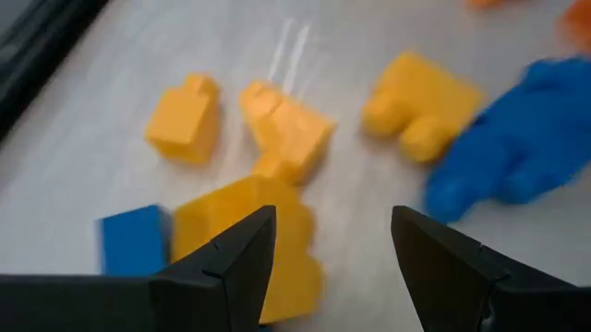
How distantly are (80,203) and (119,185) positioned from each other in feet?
0.085

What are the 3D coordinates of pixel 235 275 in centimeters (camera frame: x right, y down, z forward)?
(-1.3, 2.3, 6.4)

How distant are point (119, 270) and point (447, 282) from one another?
152 mm

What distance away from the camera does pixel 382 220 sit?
0.648 feet

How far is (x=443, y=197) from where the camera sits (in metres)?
0.178

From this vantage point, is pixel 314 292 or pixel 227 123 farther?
pixel 227 123

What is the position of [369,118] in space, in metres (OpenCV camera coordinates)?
(0.049, -0.035, 0.206)

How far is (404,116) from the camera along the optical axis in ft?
0.661

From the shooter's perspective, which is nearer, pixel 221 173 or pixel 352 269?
pixel 352 269

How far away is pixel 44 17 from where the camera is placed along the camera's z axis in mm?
241

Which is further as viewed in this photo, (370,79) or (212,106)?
(370,79)

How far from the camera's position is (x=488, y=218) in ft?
0.655

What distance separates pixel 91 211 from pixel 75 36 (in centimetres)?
15.9

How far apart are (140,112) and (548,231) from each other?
0.300 metres

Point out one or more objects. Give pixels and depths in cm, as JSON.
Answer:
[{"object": "bigger blue block", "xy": [517, 152], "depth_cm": 18.8}, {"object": "small blue block", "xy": [134, 241], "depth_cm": 15.7}]

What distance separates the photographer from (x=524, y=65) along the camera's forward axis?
254 mm

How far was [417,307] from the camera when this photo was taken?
0.086 m

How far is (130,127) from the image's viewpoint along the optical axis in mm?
219
